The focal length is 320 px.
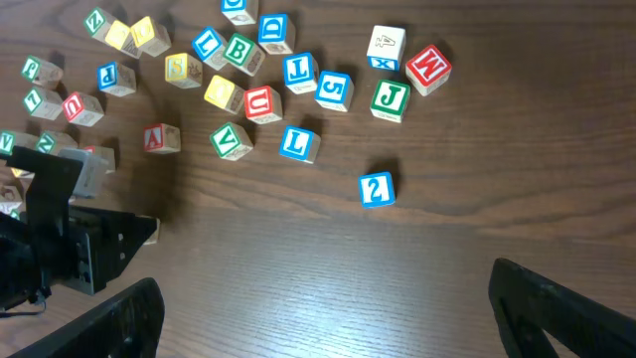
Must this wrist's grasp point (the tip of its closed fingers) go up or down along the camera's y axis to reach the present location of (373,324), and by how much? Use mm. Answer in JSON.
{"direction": "down", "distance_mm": 112}

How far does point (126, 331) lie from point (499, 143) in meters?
0.318

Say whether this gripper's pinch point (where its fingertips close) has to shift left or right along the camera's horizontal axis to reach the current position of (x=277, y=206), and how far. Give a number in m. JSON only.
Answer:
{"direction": "left", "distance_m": 0.041}

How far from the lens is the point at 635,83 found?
0.273 meters

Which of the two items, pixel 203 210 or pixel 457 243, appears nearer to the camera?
pixel 457 243

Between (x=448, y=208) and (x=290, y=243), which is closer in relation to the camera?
(x=448, y=208)

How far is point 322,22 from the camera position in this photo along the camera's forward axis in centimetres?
35.4

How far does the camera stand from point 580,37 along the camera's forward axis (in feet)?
0.937

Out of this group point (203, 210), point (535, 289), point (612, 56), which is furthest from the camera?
point (203, 210)

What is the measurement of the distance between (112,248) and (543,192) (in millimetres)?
408

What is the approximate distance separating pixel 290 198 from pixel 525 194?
22.6 cm

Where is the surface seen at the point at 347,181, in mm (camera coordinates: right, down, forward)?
(34, 4, 337)

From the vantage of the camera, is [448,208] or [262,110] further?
[262,110]

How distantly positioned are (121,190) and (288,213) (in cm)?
23.4

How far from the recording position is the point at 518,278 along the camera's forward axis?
0.268 feet

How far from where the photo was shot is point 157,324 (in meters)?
0.094

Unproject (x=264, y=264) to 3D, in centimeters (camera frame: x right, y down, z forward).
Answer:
(-5.5, 9.6, 35.7)

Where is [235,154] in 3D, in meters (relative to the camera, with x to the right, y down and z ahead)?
(-0.088, -0.025, 0.356)

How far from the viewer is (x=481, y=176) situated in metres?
0.301

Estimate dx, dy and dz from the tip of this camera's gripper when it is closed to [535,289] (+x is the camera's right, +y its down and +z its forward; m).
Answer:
(0.052, -0.008, -0.020)

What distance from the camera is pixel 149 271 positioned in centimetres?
40.0

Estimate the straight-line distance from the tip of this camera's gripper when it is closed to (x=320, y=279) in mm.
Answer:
255

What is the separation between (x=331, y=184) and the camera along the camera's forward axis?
13.43 inches

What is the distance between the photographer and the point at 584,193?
278mm

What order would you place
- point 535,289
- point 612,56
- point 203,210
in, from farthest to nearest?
point 203,210, point 612,56, point 535,289

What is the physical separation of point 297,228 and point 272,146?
3.73 inches

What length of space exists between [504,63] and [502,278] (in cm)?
28.3
